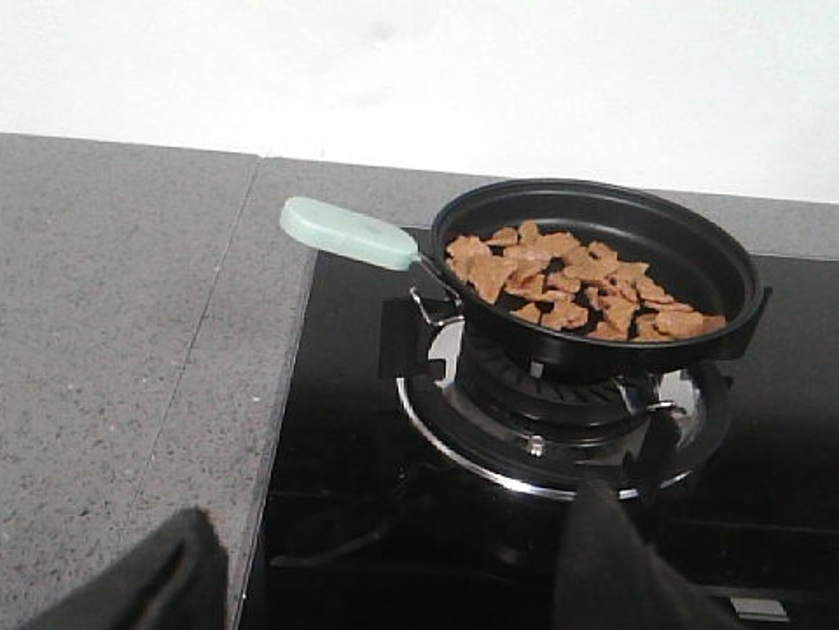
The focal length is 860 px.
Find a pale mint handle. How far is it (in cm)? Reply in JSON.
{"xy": [341, 231], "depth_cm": 37.1}
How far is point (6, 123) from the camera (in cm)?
68.1
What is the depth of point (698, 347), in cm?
37.9
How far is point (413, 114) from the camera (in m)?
0.667
